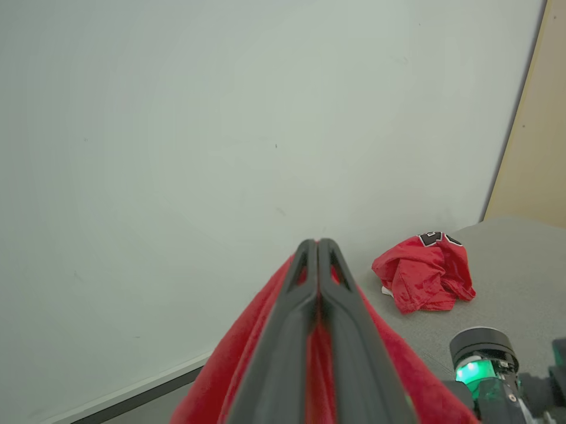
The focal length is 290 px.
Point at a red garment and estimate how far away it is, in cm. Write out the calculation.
Pixel: (421, 270)
Edges: (391, 292), (466, 256)
Span in pixels = sqrt((466 - 391)^2 + (292 - 256)^2) = 83 px
True span ≈ 15.3 cm
Distance = focal length * true span / span in pixels = 290 * 15.3 / 83 = 53.5 cm
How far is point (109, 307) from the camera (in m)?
0.549
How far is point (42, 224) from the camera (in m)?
0.442
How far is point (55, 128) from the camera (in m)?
0.416
